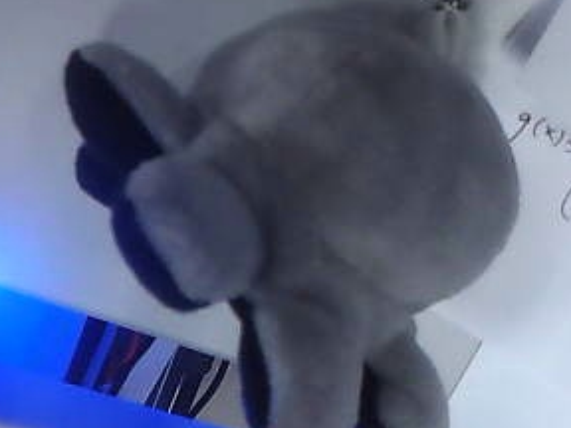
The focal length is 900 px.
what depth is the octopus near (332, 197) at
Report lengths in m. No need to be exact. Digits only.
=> 0.13
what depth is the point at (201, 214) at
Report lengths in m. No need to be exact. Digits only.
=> 0.11
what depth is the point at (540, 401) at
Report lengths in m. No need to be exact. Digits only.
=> 0.21
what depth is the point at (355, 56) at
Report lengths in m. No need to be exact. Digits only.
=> 0.13
